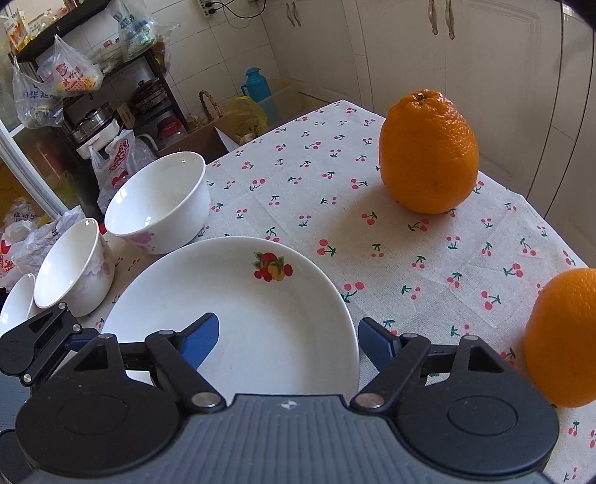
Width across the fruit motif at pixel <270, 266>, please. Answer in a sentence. The real width of the fruit motif at pixel <270, 266> is roughly 18 mm.
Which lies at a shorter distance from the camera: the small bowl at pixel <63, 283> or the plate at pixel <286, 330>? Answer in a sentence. Comparing the small bowl at pixel <63, 283> with the plate at pixel <286, 330>, the nearer to the camera is the plate.
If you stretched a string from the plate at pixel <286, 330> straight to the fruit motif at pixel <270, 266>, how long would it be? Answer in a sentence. The direct distance between the plate at pixel <286, 330> and the fruit motif at pixel <270, 266> works out to 44 mm.
